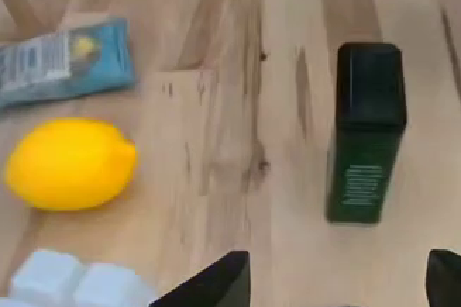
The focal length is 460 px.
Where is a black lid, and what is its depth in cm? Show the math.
Position in the image: (371, 107)
Edges: (337, 85), (403, 87)
Span in the image = sqrt((403 - 337)**2 + (87 - 85)**2) = 66 px
Actual span ~ 3.1 cm
Distance from the camera = focal length * actual span / span in the image = 460 * 3.1 / 66 = 21.6 cm
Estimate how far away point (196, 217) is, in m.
0.28
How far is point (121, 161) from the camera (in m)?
0.26
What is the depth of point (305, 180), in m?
0.30
